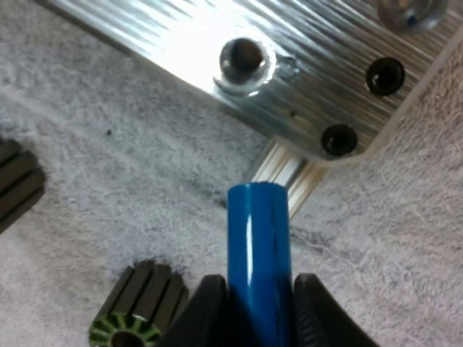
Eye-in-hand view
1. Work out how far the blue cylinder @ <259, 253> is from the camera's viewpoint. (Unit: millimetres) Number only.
99
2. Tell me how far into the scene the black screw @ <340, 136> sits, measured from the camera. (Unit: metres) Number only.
0.132
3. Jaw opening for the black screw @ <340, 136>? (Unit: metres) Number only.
0.010
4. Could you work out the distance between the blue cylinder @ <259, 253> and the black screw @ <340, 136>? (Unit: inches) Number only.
2.0
